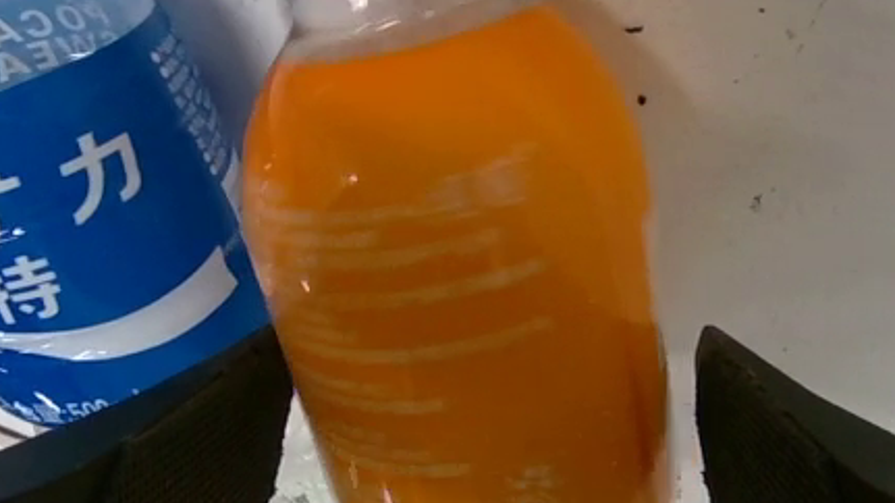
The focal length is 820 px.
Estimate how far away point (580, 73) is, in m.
0.109
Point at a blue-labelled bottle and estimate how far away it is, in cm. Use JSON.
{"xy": [52, 165], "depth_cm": 12.5}
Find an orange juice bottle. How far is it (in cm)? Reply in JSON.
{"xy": [449, 198], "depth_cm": 10.0}
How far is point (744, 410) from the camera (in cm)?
11.3
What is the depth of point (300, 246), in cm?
10.6
